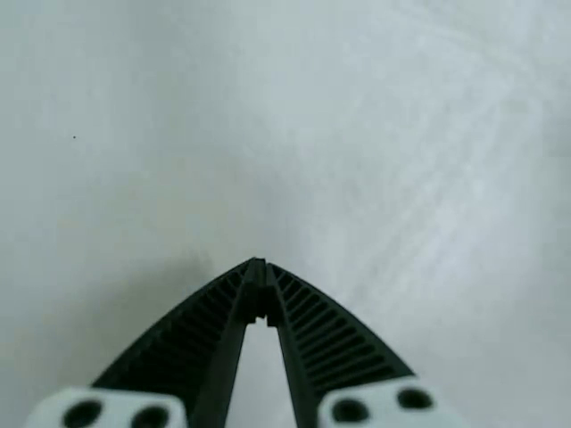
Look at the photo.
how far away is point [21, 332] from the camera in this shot It's about 15.6 centimeters away.
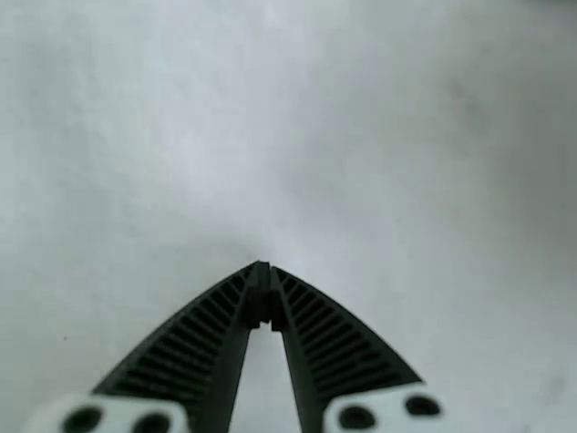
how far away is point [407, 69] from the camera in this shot It's about 13.1 centimeters away.
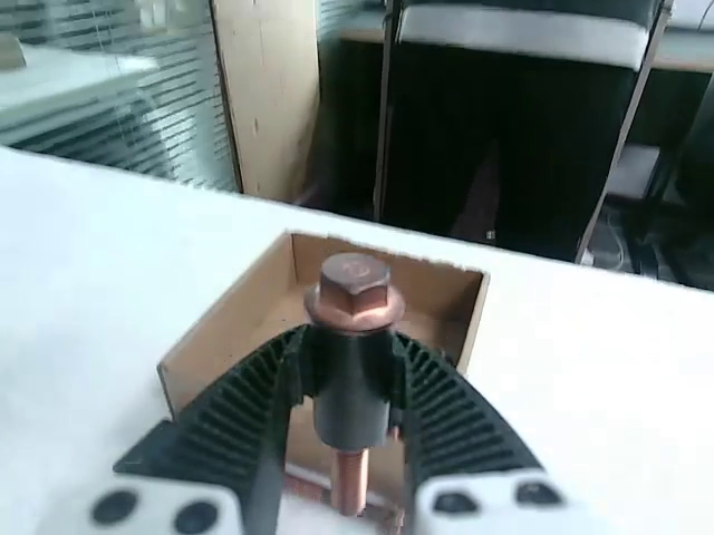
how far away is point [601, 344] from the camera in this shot It's about 36.6 centimeters away.
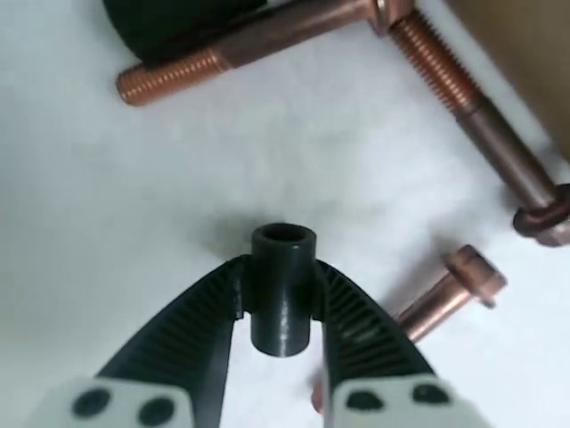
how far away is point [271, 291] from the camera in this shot It's about 11.7 centimeters away.
